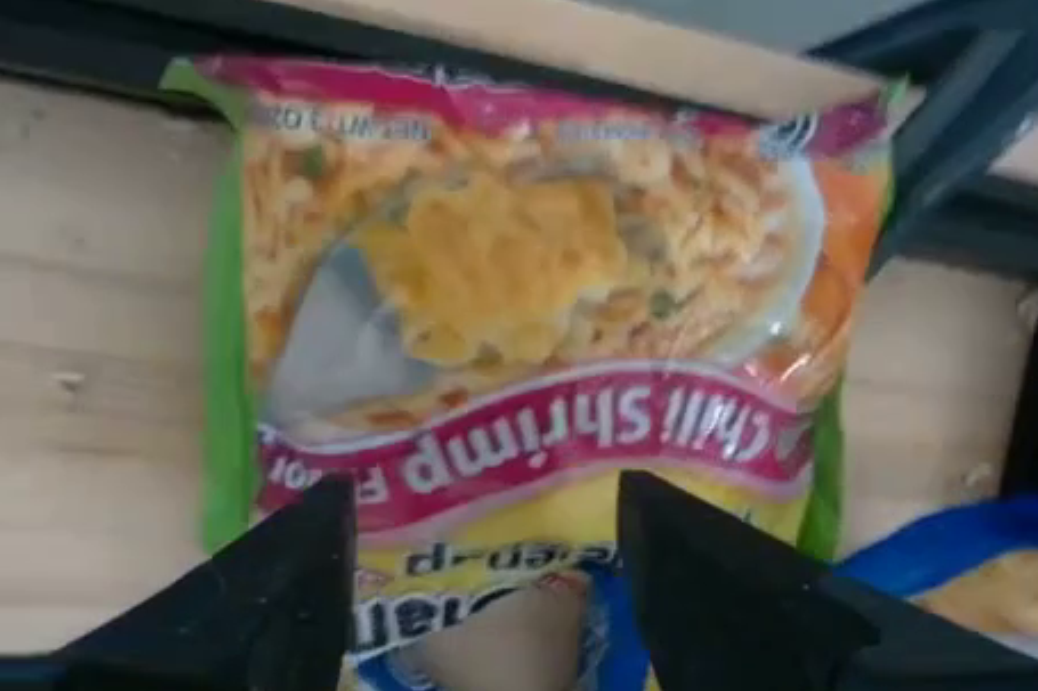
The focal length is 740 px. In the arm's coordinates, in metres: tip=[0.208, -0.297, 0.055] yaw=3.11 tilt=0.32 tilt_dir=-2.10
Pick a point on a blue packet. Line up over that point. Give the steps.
Blue packet: at (979, 596)
Spot straight below the gripper: (483, 484)
Offset right in the picture ≈ 0.105 m
Offset up in the picture ≈ -0.029 m
Picture right, in the arm's axes = (cos(yaw), sin(yaw)) = (cos(3.11), sin(3.11)) = (-1.000, 0.032)
Picture up, in the arm's axes = (-sin(yaw), cos(yaw)) = (-0.032, -1.000)
Move = offset right × picture right + offset up × picture up = 0.105 × (-1.000, 0.032) + (-0.029) × (-0.032, -1.000) = (-0.104, 0.032) m
New position = tip + move = (0.208, -0.297) + (-0.104, 0.032) = (0.104, -0.265) m
Distance to move = √((-0.104)² + 0.032²) = 0.109 m
Already lined up (within 0.02 m)? 0.109 ≥ 0.02, so no
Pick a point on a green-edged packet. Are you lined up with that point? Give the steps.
Green-edged packet: at (525, 320)
Spot straight below the gripper: (483, 484)
Offset right in the picture ≈ 0.006 m
Offset up in the picture ≈ 0.026 m
Picture right, in the arm's axes = (cos(yaw), sin(yaw)) = (cos(3.11), sin(3.11)) = (-1.000, 0.032)
Picture up, in the arm's axes = (-sin(yaw), cos(yaw)) = (-0.032, -1.000)
Move = offset right × picture right + offset up × picture up = 0.006 × (-1.000, 0.032) + 0.026 × (-0.032, -1.000) = (-0.007, -0.026) m
New position = tip + move = (0.208, -0.297) + (-0.007, -0.026) = (0.201, -0.323) m
Distance to move = √((-0.007)² + (-0.026)²) = 0.027 m
Lined up (within 0.02 m)? 0.027 ≥ 0.02, so no
